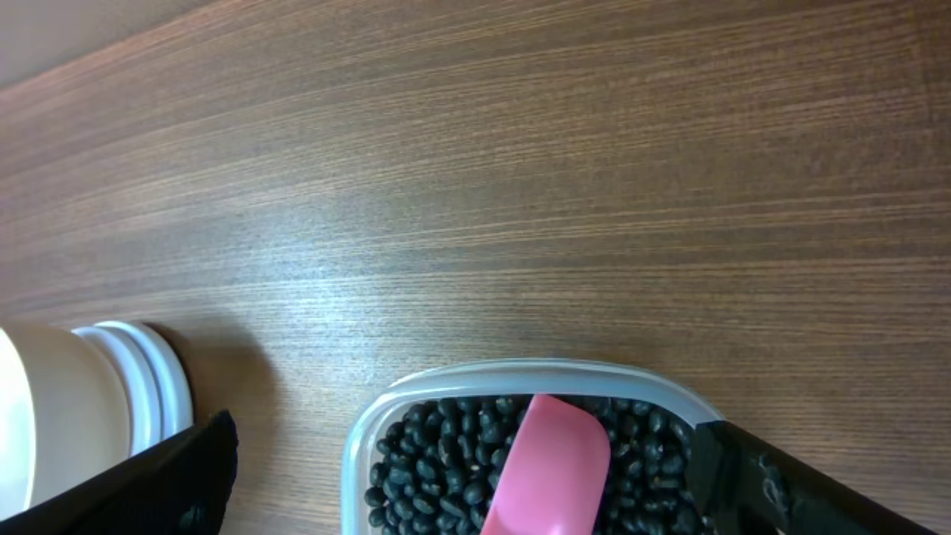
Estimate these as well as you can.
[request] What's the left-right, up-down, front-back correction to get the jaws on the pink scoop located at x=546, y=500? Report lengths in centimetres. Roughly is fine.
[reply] 3 to the right, 7 down, 5 forward
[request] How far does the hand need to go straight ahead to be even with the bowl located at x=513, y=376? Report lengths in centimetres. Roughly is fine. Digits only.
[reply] 8
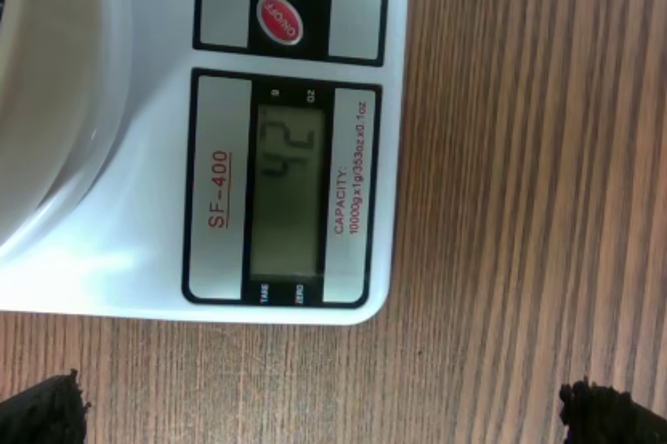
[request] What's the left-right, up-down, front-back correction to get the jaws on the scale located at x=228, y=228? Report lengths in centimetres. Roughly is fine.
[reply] 3 to the left, 0 up, 7 forward
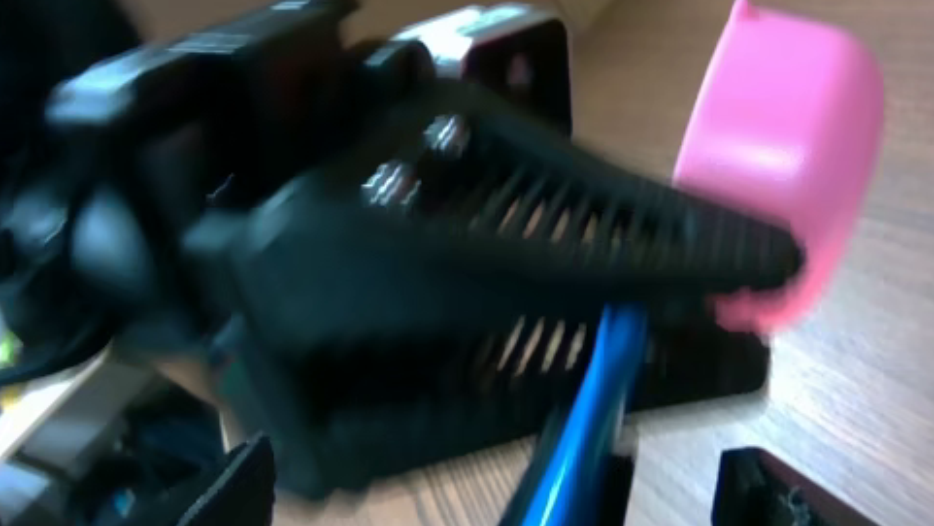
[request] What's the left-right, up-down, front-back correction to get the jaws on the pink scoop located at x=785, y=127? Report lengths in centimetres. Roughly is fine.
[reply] 5 to the right, 4 up, 4 forward
